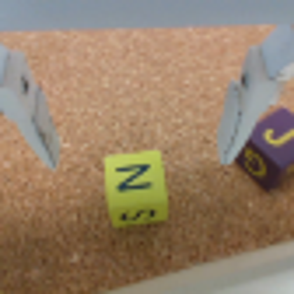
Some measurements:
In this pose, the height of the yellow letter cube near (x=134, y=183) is 1.4 in.
